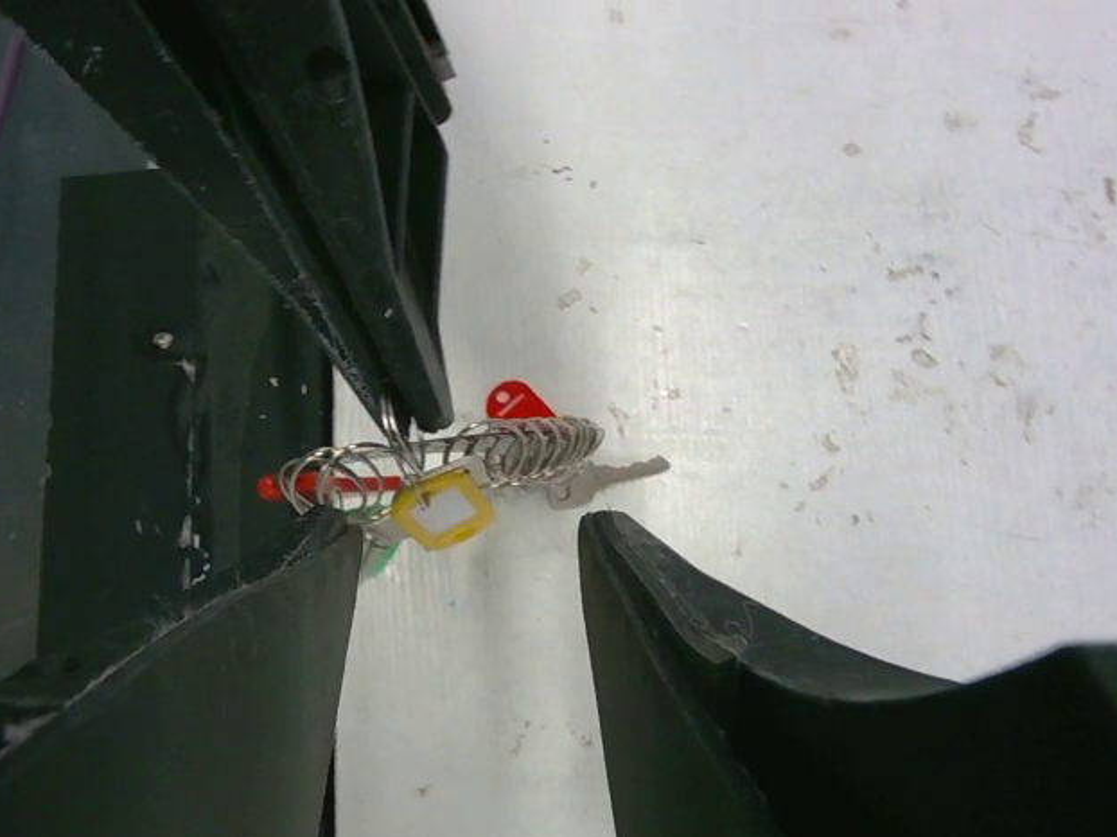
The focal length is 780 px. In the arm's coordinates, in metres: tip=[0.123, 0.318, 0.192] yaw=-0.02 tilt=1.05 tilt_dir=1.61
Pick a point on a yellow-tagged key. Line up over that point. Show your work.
Yellow-tagged key: at (440, 511)
Spot straight below the gripper: (520, 551)
Error right in the image ≈ -0.011 m
Error up in the image ≈ 0.006 m
Image right, in the arm's axes = (cos(yaw), sin(yaw)) = (cos(-0.02), sin(-0.02)) = (1.000, -0.020)
Image up, in the arm's axes = (-sin(yaw), cos(yaw)) = (0.020, 1.000)
Move = error right × image right + error up × image up = -0.011 × (1.000, -0.020) + 0.006 × (0.020, 1.000) = (-0.011, 0.006) m
Goal = tip + move = (0.123, 0.318) + (-0.011, 0.006) = (0.112, 0.324) m
Length of the move = √((-0.011)² + 0.006²) = 0.013 m
Already lined up (within 0.02 m)? 0.013 < 0.02, so yes
